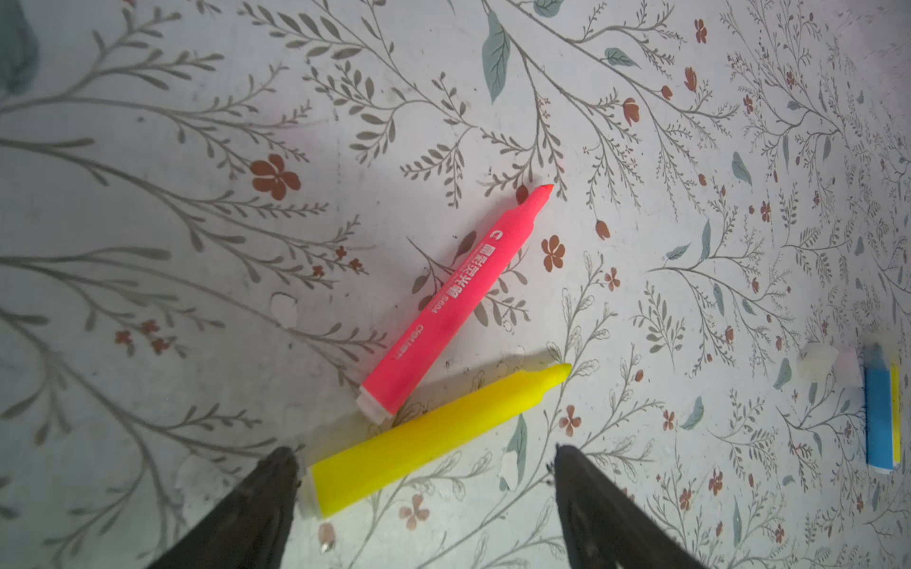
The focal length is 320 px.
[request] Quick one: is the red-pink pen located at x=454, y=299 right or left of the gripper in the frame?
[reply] Right
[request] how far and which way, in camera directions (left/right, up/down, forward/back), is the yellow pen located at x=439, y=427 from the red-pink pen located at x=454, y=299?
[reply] 0.6 cm to the left / 4.5 cm down / 0.3 cm back
